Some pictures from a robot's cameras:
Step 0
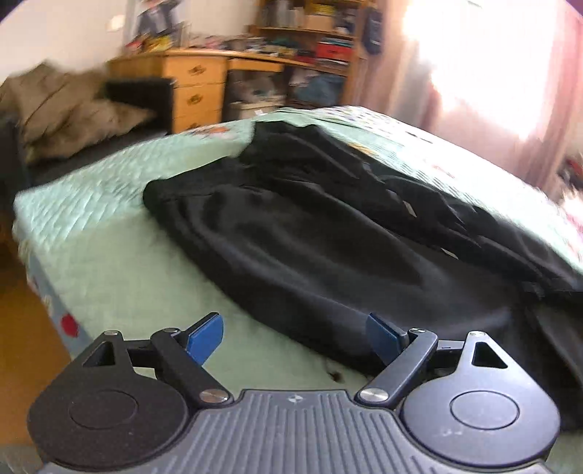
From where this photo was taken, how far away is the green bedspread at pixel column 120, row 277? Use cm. It's roughly 20 centimeters from the lens.
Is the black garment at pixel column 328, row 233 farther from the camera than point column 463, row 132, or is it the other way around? Point column 463, row 132 is further.
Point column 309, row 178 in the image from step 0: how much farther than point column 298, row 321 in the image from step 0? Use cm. 17 centimeters.
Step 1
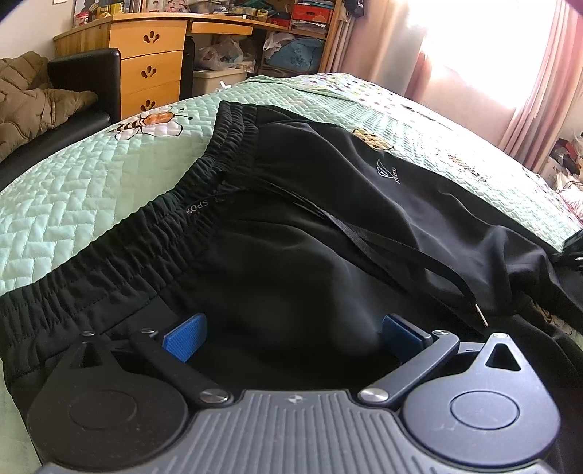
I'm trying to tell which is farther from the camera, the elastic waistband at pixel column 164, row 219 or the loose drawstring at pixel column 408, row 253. My answer is the loose drawstring.
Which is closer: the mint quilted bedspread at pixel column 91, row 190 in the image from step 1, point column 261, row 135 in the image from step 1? That's the mint quilted bedspread at pixel column 91, row 190 in the image from step 1.
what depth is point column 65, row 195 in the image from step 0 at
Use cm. Estimated at 28 centimeters.
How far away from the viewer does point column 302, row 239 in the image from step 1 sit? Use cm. I'd say 16 centimeters.
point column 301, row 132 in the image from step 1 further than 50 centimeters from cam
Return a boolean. False
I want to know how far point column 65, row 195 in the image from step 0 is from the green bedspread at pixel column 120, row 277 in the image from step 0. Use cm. It's about 22 centimeters.
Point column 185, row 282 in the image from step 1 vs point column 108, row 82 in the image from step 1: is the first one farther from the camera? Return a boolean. False
